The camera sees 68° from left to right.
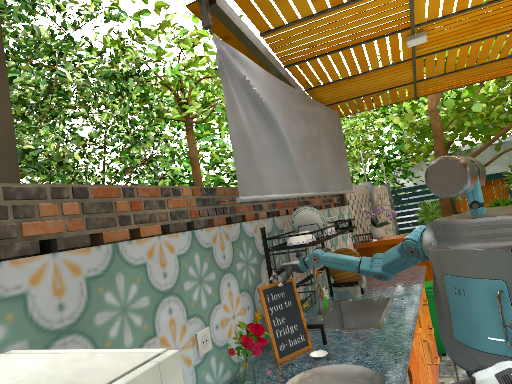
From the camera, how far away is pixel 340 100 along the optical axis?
3.658 m

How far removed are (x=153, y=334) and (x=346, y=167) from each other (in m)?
2.683

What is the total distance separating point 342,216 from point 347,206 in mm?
300

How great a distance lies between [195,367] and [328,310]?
1194 millimetres

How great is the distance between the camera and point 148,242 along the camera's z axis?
4.112 ft

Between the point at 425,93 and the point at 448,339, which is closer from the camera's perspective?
the point at 448,339

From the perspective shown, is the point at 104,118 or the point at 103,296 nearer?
the point at 103,296

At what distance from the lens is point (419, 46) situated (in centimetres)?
265.2

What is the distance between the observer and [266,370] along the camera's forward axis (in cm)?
157.7

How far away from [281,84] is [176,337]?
1575 millimetres

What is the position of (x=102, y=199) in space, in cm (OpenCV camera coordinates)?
(-46.3, 2.3, 114.9)

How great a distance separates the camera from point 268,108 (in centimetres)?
185.5

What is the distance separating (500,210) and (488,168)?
14.942 m

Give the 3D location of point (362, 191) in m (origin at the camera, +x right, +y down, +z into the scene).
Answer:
(1.476, -0.007, 5.282)

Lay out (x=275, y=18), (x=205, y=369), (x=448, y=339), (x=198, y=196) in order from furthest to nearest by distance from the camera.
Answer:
(x=275, y=18), (x=198, y=196), (x=205, y=369), (x=448, y=339)

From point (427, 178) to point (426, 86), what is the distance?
3043 millimetres

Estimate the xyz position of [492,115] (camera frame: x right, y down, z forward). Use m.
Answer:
(2.947, -0.953, 4.750)

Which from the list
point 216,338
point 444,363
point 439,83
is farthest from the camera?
point 439,83

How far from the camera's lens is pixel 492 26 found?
2.523 metres

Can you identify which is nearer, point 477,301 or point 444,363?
point 477,301

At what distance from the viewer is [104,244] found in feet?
3.694

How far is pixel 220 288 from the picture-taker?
157.7cm

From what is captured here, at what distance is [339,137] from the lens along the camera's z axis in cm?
347.4
